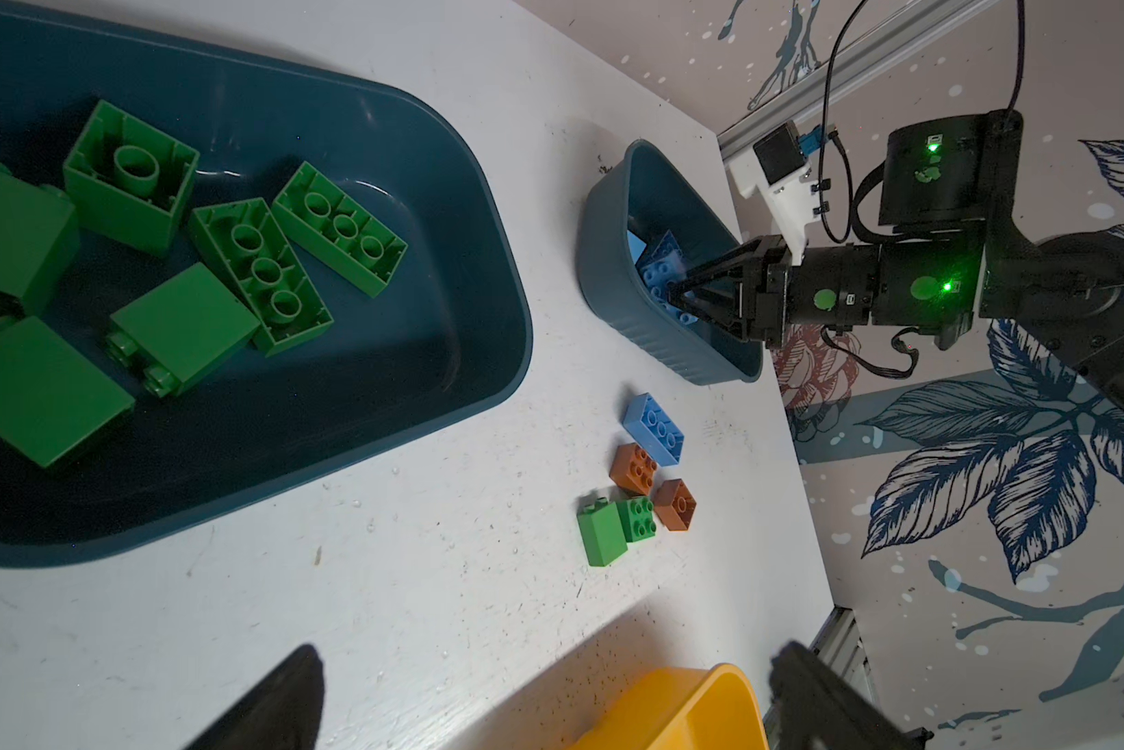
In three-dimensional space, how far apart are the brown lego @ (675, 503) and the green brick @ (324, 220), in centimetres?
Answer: Roughly 33.9 centimetres in a straight line.
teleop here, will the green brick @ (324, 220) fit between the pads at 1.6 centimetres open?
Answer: nope
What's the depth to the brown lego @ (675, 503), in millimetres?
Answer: The brown lego @ (675, 503) sits about 417 millimetres away.
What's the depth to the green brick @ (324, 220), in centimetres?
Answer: 24.6 centimetres from the camera.
